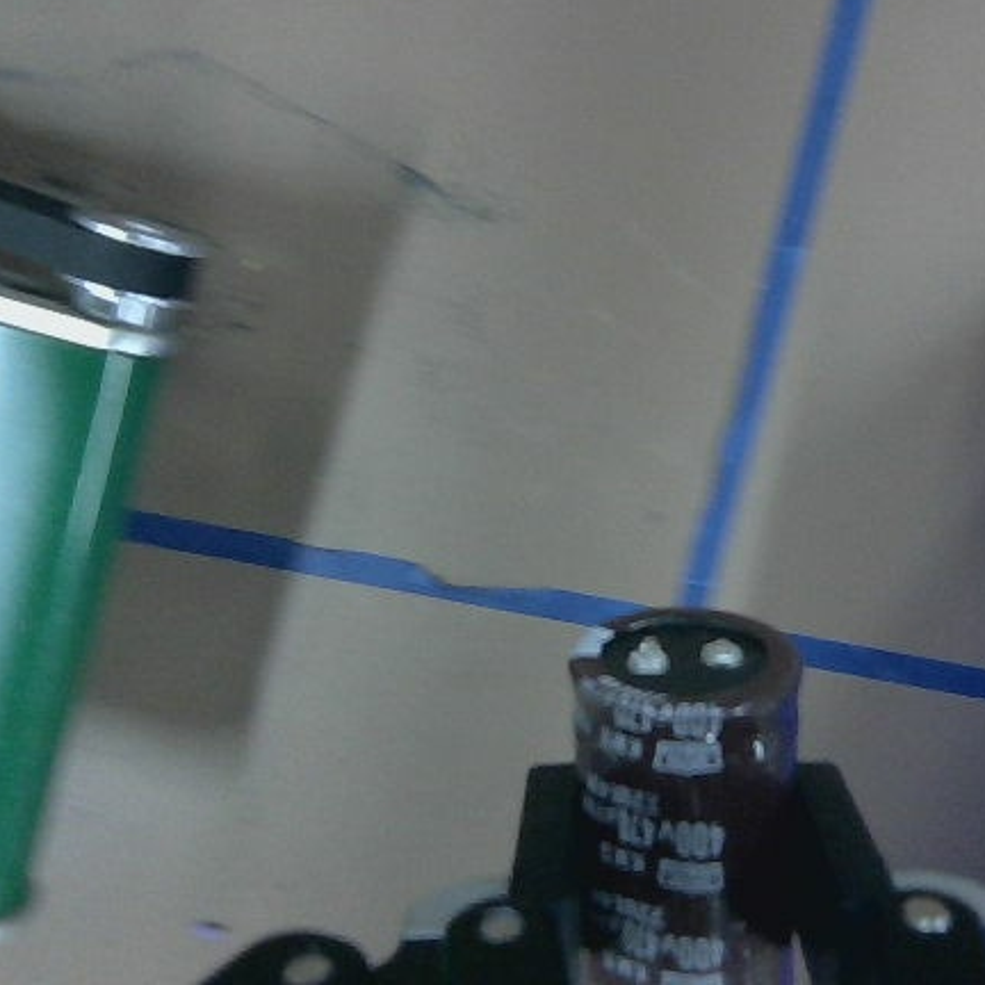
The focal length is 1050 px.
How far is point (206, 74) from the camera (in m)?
0.284
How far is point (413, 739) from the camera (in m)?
0.327
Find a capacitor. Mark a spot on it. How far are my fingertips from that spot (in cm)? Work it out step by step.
Where the fingertips would meet: pixel (682, 826), depth ≈ 16.0 cm
Capacitor: pixel (685, 689), depth ≈ 13.2 cm
Forward = object depth - fingertip depth = 13.2 - 16.0 = -2.8 cm
Right of the fingertips ≈ -0.2 cm
Down from the fingertips ≈ -2.8 cm
Straight-line distance = sqrt(forward^2 + right^2 + down^2) = sqrt((-2.8)^2 + (-0.2)^2 + (-2.8)^2) = 4.0 cm
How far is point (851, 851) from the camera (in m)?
0.124
